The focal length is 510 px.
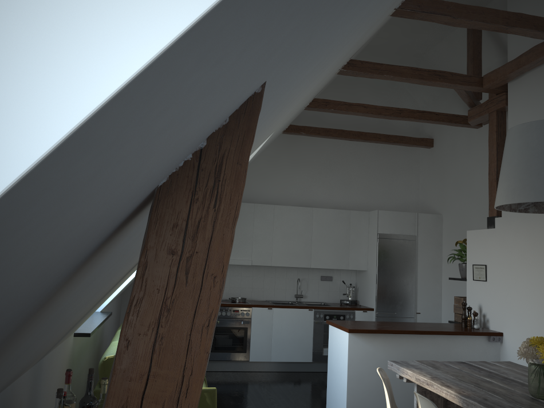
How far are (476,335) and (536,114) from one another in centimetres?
228

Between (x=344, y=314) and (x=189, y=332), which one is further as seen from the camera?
(x=344, y=314)

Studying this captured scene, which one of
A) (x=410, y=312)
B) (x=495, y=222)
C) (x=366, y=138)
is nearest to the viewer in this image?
(x=495, y=222)

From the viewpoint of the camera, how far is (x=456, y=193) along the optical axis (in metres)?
7.46

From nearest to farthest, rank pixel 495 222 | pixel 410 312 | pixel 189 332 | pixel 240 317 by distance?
pixel 189 332
pixel 495 222
pixel 240 317
pixel 410 312

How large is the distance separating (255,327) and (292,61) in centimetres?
637

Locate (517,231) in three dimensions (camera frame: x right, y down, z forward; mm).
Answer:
(2481, 281, 5123)

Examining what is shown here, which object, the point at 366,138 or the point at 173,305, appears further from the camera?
the point at 366,138

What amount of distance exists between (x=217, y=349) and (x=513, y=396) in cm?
449

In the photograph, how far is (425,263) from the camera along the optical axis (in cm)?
766

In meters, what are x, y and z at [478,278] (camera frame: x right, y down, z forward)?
(2.32, 0.83, 5.70)

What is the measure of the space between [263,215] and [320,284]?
152cm

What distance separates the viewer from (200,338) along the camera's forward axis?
857 millimetres

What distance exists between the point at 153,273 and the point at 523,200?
2743mm

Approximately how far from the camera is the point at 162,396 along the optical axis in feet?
2.74

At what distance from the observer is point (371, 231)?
7.73 m

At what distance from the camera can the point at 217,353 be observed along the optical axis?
6.93 metres

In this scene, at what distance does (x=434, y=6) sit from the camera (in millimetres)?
3934

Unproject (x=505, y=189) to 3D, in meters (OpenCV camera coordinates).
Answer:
(1.46, -0.09, 3.16)

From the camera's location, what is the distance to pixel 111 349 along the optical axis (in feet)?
12.9

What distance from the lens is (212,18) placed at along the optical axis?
0.36 metres

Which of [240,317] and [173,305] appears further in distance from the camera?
[240,317]

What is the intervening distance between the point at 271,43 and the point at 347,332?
457 cm
